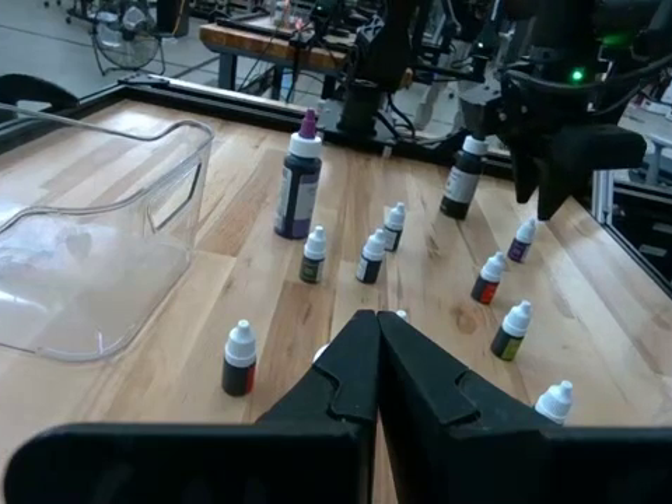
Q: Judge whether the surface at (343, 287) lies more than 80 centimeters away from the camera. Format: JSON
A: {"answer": false}
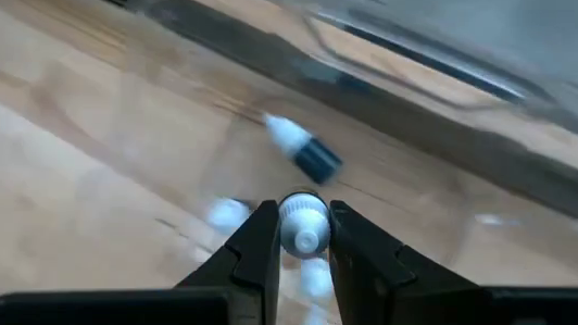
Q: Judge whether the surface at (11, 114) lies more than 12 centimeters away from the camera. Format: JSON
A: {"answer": true}
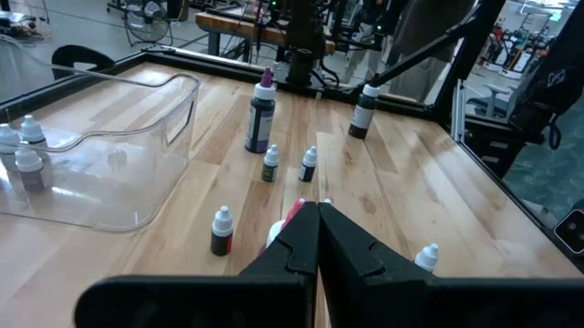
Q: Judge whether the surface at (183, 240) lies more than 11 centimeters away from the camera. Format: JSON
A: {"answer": true}
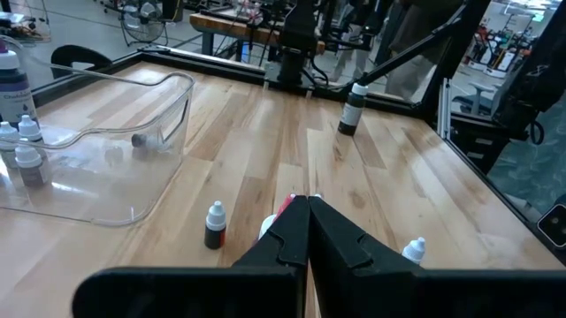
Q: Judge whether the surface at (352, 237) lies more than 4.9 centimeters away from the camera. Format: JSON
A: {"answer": true}
